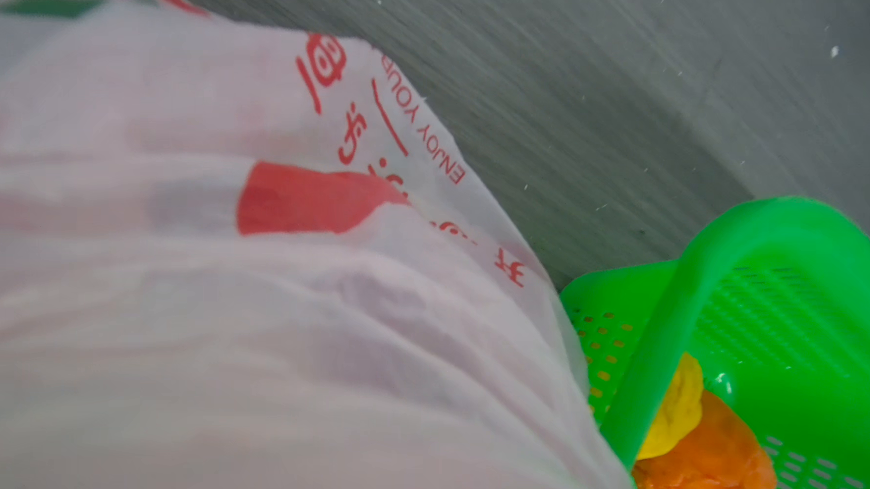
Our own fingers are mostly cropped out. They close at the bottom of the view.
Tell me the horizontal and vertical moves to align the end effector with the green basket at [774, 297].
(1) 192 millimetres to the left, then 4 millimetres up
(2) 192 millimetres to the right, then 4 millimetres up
(2) 192 millimetres to the right, then 4 millimetres up
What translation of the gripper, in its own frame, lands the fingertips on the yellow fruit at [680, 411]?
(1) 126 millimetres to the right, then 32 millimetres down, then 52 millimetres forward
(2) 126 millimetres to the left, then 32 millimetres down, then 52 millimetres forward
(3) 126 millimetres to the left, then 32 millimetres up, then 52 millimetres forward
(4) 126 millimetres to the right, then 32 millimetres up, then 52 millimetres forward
(1) 126 millimetres to the right, then 32 millimetres down, then 52 millimetres forward
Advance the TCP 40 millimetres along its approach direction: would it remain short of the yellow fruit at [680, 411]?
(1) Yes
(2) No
(1) Yes
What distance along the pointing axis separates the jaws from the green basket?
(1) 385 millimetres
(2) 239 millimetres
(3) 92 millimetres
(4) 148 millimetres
(3) 92 millimetres
